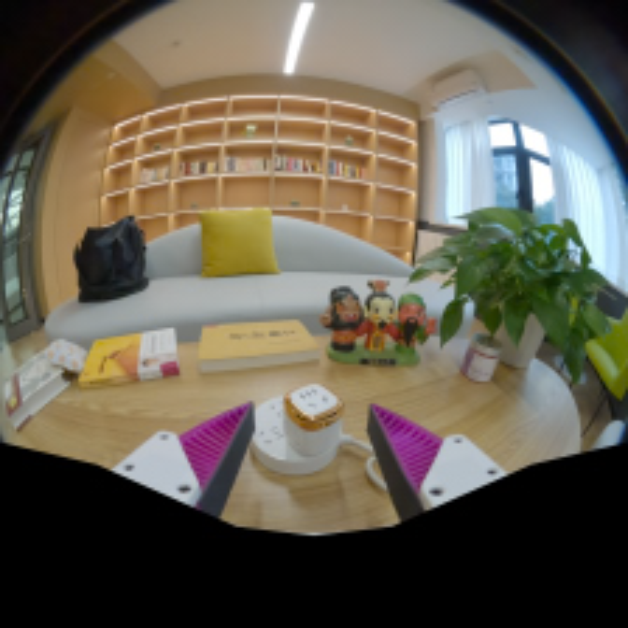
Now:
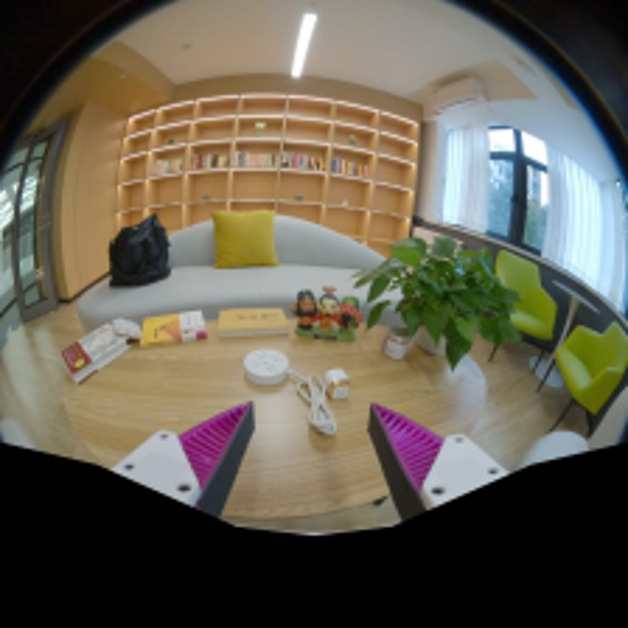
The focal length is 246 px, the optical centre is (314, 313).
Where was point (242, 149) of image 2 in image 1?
[232, 155]
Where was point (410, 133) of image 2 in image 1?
[408, 132]
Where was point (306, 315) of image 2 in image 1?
[348, 327]
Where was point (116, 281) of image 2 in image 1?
[85, 295]
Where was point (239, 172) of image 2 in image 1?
[229, 178]
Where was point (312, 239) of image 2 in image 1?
[318, 241]
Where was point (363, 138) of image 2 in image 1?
[359, 139]
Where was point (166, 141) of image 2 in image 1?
[152, 148]
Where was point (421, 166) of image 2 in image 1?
[422, 166]
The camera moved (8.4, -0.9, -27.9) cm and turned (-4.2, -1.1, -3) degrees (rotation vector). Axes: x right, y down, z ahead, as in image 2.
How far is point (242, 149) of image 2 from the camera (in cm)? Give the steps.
Match in image 1: (232, 155)
Lens distortion: too large to triangulate
Estimated depth ≈ 230.1 cm
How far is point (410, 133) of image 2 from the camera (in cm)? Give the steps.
Match in image 1: (408, 132)
Lens distortion: too large to triangulate
Estimated depth ≈ 234.8 cm
